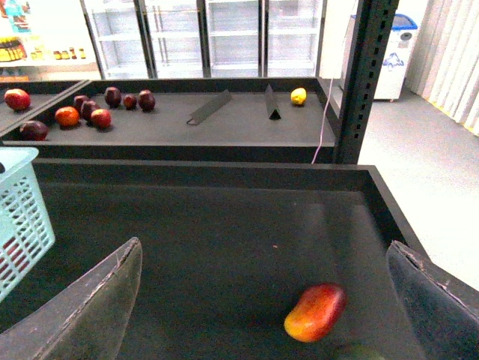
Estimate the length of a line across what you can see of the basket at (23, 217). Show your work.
Real size ≈ 23.4 cm
Opposite edges: (27, 148), (27, 273)
Size in pixels = 273 − 148 = 125 px
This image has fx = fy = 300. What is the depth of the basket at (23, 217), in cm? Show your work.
Depth = focal length × real size / size in pixels = 300 × 23.4 / 125 = 56.2 cm
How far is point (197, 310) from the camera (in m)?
0.519
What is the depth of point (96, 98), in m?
1.482
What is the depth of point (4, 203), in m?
0.482
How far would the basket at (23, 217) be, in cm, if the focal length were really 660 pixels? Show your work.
Depth = focal length × real size / size in pixels = 660 × 23.4 / 125 = 123.6 cm
